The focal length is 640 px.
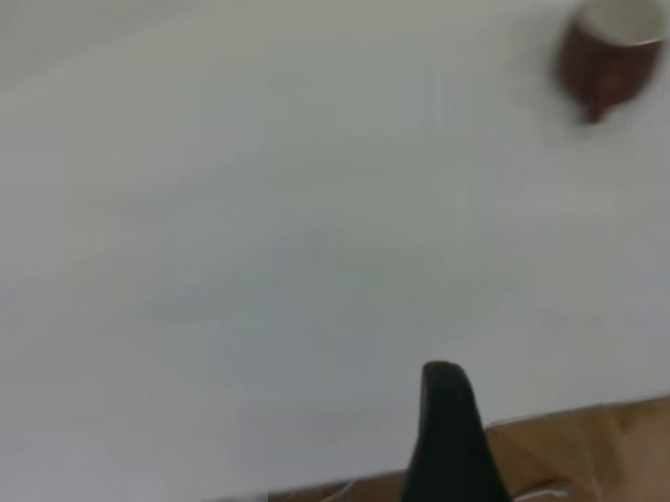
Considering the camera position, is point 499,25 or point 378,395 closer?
point 378,395

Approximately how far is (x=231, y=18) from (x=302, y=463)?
462 mm

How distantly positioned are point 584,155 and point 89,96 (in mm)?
486

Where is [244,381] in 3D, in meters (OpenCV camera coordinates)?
(-0.080, 0.101, 0.526)

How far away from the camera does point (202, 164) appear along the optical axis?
0.61 m

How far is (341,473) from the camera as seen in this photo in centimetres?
49.4

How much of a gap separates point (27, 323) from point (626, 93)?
0.56m

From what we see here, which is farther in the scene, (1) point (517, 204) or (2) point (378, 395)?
(1) point (517, 204)

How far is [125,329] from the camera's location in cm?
54.8

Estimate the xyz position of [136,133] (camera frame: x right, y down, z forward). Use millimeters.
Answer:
(-200, -123, 630)

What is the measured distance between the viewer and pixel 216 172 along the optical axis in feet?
2.00

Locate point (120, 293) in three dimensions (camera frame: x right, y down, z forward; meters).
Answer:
(-0.193, 0.030, 0.562)

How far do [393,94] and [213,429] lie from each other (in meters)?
0.36

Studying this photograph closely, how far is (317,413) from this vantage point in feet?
1.68

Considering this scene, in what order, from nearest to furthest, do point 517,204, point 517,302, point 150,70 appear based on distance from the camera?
point 517,302 < point 517,204 < point 150,70

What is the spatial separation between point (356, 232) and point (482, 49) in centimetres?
24.1

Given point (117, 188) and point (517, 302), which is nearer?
point (517, 302)

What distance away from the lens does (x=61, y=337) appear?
54.8cm

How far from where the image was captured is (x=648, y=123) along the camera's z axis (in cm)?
61.0

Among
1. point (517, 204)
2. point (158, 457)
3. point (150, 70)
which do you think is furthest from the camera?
point (150, 70)

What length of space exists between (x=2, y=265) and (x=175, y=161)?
0.584 ft

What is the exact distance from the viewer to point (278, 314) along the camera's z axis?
0.55 metres

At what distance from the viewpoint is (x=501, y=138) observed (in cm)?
61.1
